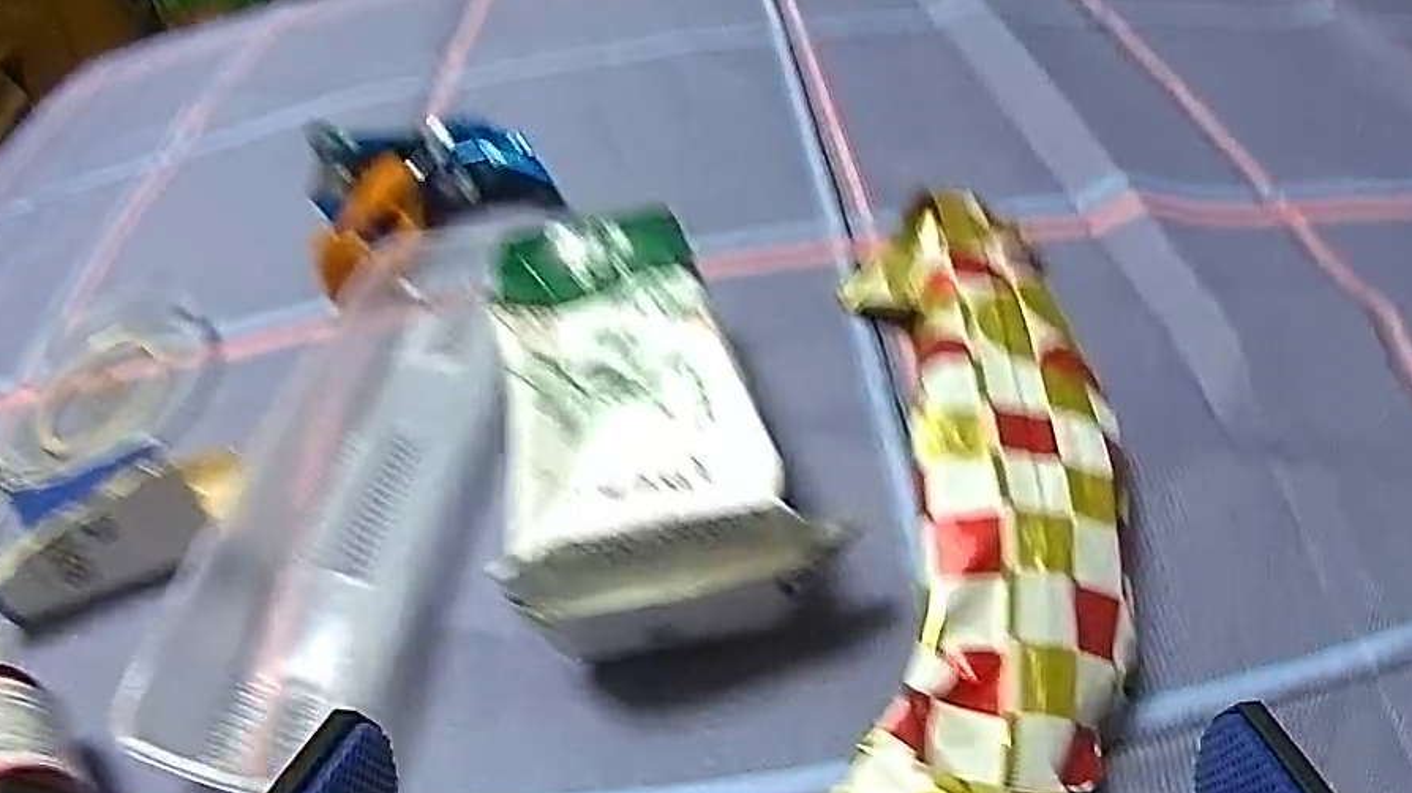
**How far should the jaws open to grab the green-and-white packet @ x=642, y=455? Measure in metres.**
0.055

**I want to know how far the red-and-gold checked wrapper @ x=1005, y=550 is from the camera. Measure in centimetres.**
16.4

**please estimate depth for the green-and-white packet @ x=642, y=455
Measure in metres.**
0.184

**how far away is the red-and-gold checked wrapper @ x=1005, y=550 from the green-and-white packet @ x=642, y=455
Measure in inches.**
2.8

